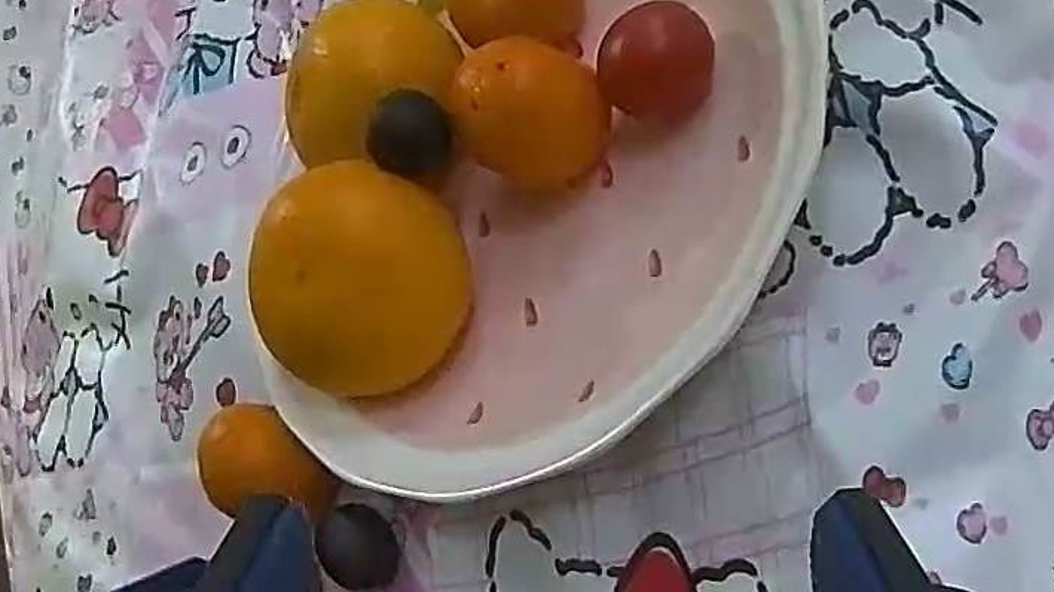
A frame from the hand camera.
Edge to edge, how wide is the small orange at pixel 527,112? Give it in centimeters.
About 4.5 cm
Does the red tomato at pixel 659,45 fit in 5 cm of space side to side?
Yes
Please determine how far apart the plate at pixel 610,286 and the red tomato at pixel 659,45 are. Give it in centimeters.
About 6.4 cm
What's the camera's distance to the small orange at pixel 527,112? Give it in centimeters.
About 23.4 cm
